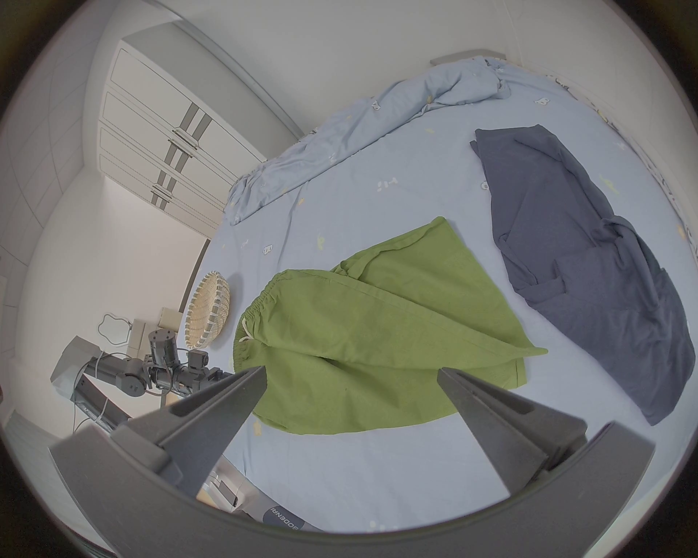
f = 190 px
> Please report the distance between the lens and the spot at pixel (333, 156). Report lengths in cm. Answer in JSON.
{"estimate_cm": 56.0}
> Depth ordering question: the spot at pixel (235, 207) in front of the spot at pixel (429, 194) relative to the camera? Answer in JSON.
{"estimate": false}
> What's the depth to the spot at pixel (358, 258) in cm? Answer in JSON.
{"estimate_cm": 34.1}
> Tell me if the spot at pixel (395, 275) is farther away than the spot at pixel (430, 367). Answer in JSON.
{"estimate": true}
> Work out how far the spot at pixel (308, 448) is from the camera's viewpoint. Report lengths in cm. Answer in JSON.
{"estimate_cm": 24.3}
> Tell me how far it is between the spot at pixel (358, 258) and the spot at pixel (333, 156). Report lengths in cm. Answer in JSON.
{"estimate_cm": 43.8}
